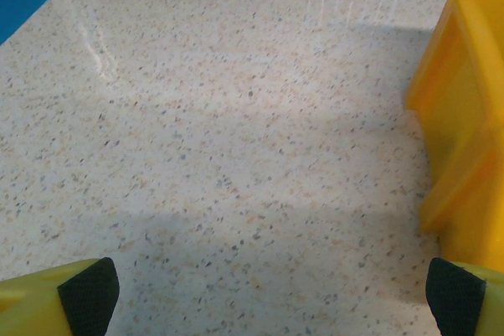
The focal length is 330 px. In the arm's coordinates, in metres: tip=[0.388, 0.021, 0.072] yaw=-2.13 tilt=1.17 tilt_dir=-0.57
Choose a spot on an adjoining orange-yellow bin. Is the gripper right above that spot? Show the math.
Adjoining orange-yellow bin: pixel (482, 42)
Where the gripper would land: (270, 329)
Error right in the picture ≈ 0.088 m
Error up in the picture ≈ 0.093 m
Picture right, in the arm's axes = (cos(yaw), sin(yaw)) = (cos(-2.13), sin(-2.13)) = (-0.531, -0.848)
Picture up, in the arm's axes = (-sin(yaw), cos(yaw)) = (0.848, -0.531)
Move = error right * picture right + error up * picture up = 0.088 * (-0.531, -0.848) + 0.093 * (0.848, -0.531) = (0.032, -0.124) m
Goal = tip + move = (0.388, 0.021) + (0.032, -0.124) = (0.420, -0.103) m
Length of the move = sqrt(0.032^2 + (-0.124)^2) = 0.128 m
Lined up (within 0.02 m)? 0.128 >= 0.02, so no
